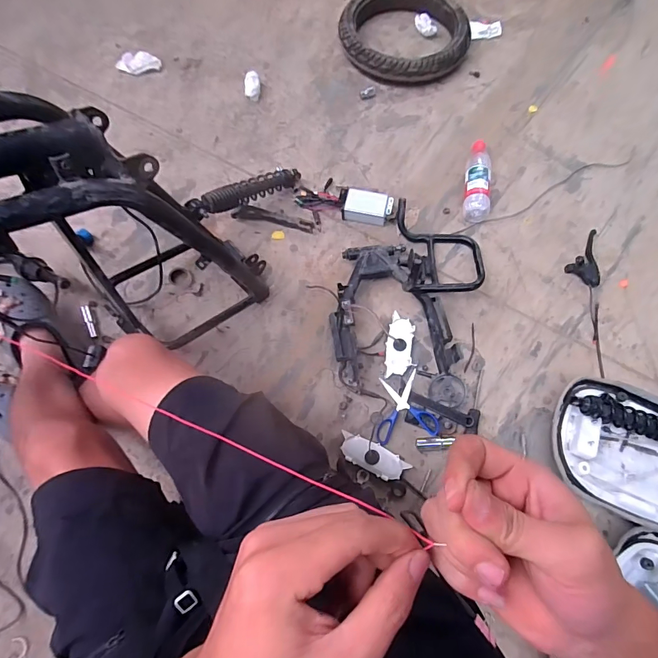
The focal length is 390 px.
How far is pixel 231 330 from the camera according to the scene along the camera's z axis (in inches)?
35.15

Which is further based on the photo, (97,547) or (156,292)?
(156,292)

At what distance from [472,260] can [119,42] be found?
1.180m

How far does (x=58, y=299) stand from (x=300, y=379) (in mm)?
551

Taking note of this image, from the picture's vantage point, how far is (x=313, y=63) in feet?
3.910

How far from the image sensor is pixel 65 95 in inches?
47.68

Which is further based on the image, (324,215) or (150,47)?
(150,47)

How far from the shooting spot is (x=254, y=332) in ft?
2.919

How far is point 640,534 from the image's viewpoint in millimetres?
607

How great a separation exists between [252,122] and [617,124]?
95.9cm

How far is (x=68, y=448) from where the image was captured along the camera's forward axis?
488 millimetres

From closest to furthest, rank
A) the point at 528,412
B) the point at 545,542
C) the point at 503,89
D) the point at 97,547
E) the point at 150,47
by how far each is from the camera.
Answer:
the point at 545,542 → the point at 97,547 → the point at 528,412 → the point at 503,89 → the point at 150,47

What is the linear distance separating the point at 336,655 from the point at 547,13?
1.589 metres

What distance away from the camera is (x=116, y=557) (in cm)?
40.5

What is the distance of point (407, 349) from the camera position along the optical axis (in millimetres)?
827

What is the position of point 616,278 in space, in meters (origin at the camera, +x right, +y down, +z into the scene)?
(0.667, -0.117, 0.850)

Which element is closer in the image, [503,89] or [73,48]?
[503,89]

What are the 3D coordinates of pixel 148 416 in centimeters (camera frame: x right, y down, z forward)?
(-20.2, 10.2, 46.8)

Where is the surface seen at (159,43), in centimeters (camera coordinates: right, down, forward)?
(-46.0, -79.1, 126.6)

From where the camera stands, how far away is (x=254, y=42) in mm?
1251

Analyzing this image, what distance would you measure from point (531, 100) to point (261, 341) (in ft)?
3.147

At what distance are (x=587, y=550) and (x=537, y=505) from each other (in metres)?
0.034

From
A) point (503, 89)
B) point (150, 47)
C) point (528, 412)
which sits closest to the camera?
point (528, 412)
